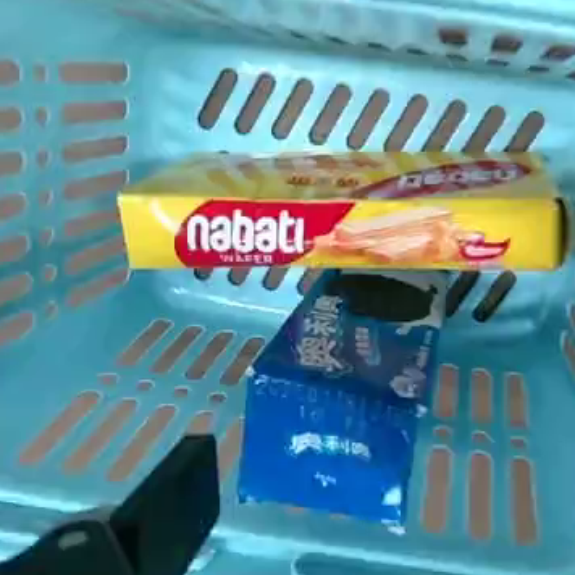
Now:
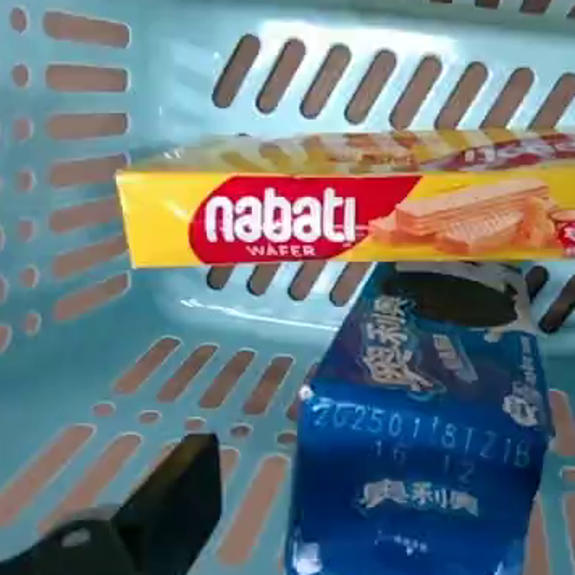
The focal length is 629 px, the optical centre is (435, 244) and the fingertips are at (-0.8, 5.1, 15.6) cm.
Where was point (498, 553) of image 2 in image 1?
[384, 485]
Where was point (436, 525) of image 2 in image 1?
[343, 465]
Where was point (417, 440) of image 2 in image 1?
[328, 406]
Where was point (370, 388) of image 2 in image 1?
[296, 369]
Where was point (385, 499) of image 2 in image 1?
[307, 447]
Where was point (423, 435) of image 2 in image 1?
[332, 403]
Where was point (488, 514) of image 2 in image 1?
[377, 458]
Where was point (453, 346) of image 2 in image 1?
[369, 337]
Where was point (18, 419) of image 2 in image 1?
[41, 386]
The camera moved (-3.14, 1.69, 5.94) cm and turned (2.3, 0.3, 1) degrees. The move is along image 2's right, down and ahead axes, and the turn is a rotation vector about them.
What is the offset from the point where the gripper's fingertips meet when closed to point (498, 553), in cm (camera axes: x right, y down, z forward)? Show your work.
Same point in image 1: (384, 485)
Lens distortion: small
With the camera's turn undone = (384, 485) rotated by (-2.3, -0.3, -1) degrees = (384, 515)
Shift in x = 384 − 498 = -114 px
Pixels from centre = 384 − 435 = -51 px
Depth = (focal length × move right − pixels from centre × move ahead) / shift = (629 × (-3.14) − (-51) × 5.94) / (-114) = (-1975.06 − (-302.94)) / (-114) = -1672.12 / (-114) = 14.7 cm
Right of the camera = (x − centre x) × depth / focal length = (498 − 435) × 14.7 / 629 = 1.5 cm
Down from the camera = (y − centre y) × depth / focal length = (553 − 244) × 14.7 / 629 = 7.2 cm
From the fingertips = (right, down, depth) − fingertips = (1.5, 7.2, 14.7) − (-0.8, 5.1, 15.6) = (2.3, 2.1, -0.9) cm
If I closed now, would that point be between the fingertips? no
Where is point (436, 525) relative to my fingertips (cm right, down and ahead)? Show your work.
Same point in image 1: (343, 465)
Lens distortion: small
With the camera's turn undone = (343, 465) rotated by (-2.3, -0.3, -1) degrees = (342, 496)
Shift in x = 342 − 436 = -94 px
Pixels from centre = 342 − 435 = -93 px
Depth = (focal length × move right − pixels from centre × move ahead) / shift = (629 × (-3.14) − (-93) × 5.94) / (-94) = (-1975.06 − (-552.42)) / (-94) = -1422.64 / (-94) = 15.1 cm
Right of the camera = (x − centre x) × depth / focal length = (436 − 435) × 15.1 / 629 = 0.0 cm
Down from the camera = (y − centre y) × depth / focal length = (525 − 244) × 15.1 / 629 = 6.7 cm
From the fingertips = (right, down, depth) − fingertips = (0.0, 6.7, 15.1) − (-0.8, 5.1, 15.6) = (0.8, 1.6, -0.5) cm
If I closed now, would that point be between the fingertips? maybe
